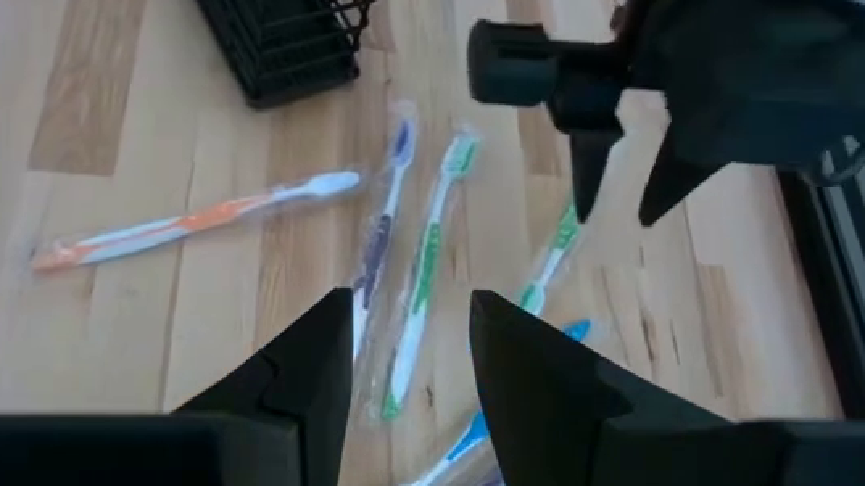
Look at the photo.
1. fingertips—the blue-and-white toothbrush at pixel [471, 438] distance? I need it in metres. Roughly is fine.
Close to 0.21 metres.
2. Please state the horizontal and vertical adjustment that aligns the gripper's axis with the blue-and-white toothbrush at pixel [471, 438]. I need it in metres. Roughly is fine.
Move 0.05 metres to the right and 0.16 metres down.
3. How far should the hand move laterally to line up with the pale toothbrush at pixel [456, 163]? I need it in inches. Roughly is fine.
It comes to 2 inches to the right.
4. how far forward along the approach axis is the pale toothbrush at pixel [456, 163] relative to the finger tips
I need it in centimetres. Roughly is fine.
I'd say 24 centimetres.
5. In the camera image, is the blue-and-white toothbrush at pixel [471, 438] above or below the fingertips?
The blue-and-white toothbrush at pixel [471, 438] appears below the fingertips in the camera image.
